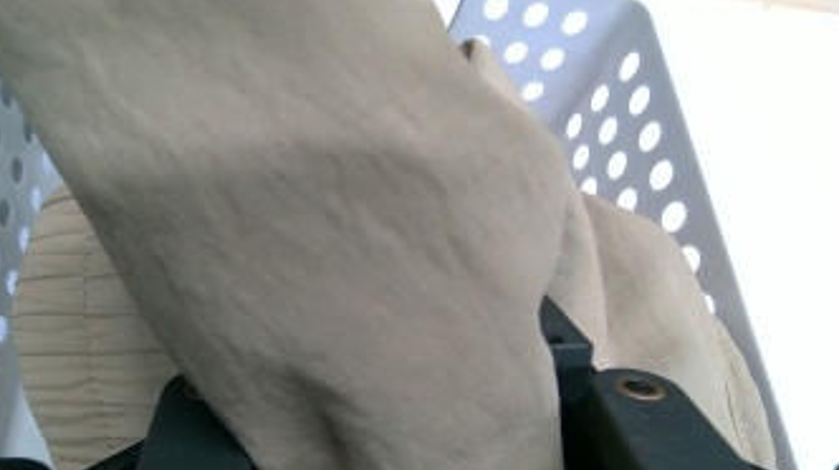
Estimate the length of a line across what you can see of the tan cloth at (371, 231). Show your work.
Real span: about 5.5 cm
Endpoints: (170, 353), (542, 129)
Apparent span = sqrt((542 - 170)^2 + (353 - 129)^2) = 434 px
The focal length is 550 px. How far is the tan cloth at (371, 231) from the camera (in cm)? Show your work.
Depth = focal length * real span / apparent span = 550 * 5.5 / 434 = 7.0 cm
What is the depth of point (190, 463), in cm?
6.5
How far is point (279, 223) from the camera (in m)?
0.062
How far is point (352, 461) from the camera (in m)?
0.066
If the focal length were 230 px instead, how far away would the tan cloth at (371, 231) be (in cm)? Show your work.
Depth = focal length * real span / apparent span = 230 * 5.5 / 434 = 2.9 cm
